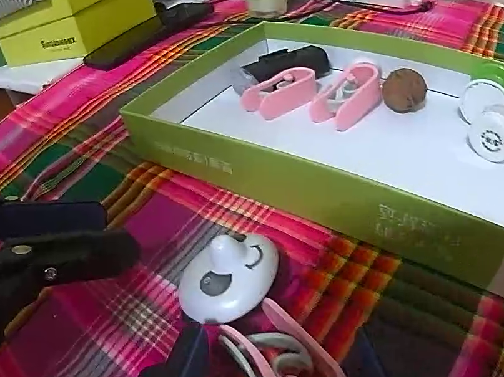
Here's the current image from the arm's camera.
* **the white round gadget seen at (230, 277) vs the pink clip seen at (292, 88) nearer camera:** the white round gadget
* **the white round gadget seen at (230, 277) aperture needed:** 4.0 cm
